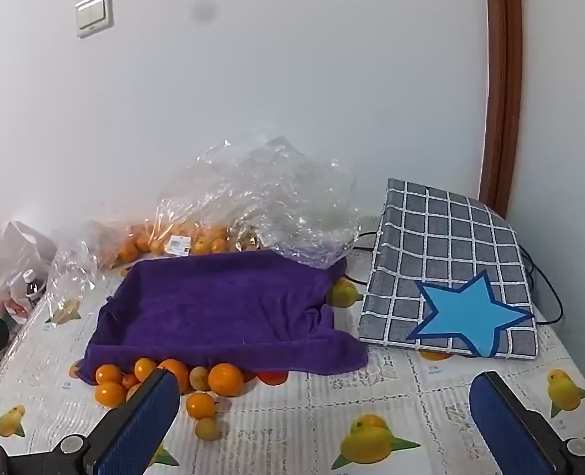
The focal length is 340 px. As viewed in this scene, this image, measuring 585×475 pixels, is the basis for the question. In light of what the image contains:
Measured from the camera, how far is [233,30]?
1.810 feet

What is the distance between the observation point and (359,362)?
1.227ft

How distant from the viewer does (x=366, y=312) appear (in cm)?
42.5

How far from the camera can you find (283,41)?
563mm

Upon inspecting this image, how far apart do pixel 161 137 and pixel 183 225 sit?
19.3 cm

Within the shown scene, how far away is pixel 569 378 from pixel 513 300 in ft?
0.449

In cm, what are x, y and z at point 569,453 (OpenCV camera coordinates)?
(6.3, 4.8, 4.7)

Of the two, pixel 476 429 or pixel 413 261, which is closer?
pixel 476 429

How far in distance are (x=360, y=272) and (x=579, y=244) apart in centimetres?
37.5

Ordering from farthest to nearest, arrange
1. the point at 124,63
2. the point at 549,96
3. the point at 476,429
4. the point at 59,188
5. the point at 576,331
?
the point at 59,188 → the point at 124,63 → the point at 549,96 → the point at 576,331 → the point at 476,429

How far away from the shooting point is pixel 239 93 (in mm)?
612

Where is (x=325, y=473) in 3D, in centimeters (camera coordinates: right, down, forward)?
(2.6, 21.9, 26.3)

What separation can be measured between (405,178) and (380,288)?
31.9 centimetres

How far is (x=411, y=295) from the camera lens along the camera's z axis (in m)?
0.443

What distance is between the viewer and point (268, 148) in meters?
0.642

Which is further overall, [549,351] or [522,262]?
[522,262]

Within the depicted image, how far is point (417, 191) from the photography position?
0.573 m

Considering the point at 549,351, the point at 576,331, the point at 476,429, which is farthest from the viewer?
the point at 576,331

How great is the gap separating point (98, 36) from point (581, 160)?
90.9 centimetres

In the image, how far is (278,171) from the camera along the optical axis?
592 mm

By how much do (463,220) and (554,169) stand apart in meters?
0.201

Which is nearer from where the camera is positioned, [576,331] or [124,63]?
[576,331]

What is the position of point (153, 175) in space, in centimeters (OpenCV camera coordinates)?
(-30.0, -13.9, 68.7)
